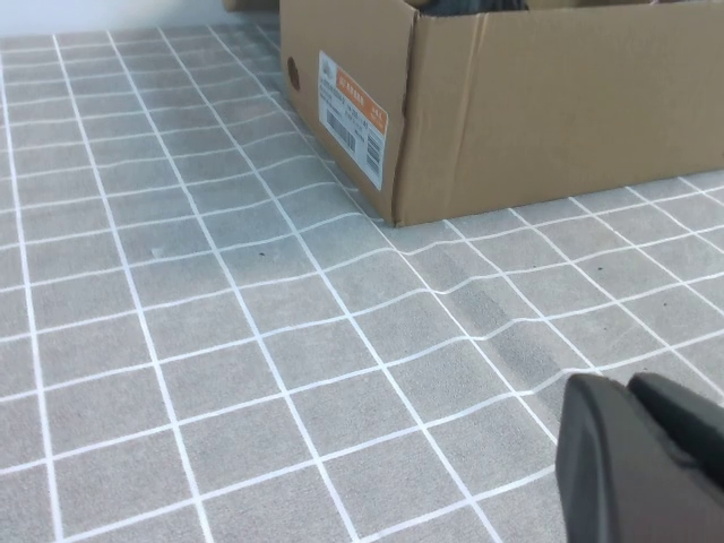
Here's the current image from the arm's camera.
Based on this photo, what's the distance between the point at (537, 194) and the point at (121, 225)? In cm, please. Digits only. 25.9
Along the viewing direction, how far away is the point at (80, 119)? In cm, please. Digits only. 50.4
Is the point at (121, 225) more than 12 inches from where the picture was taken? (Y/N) Y
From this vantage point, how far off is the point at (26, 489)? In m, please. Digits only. 0.257
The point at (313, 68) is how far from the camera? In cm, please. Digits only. 47.7
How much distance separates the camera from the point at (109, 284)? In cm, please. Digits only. 35.6
